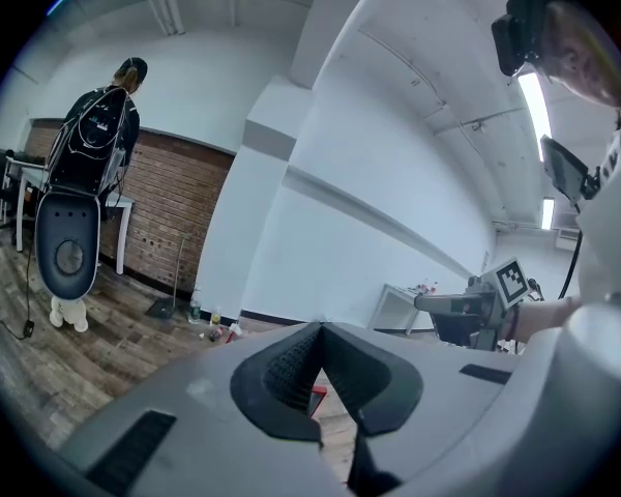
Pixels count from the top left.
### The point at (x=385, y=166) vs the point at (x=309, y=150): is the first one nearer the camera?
no

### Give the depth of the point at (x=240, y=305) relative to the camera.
about 1.24 m

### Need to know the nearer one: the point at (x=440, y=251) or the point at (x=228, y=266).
the point at (x=228, y=266)

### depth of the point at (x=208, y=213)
about 1.25 m

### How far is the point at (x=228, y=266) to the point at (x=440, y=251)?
about 2.76 m

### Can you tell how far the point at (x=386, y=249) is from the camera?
about 1.79 m

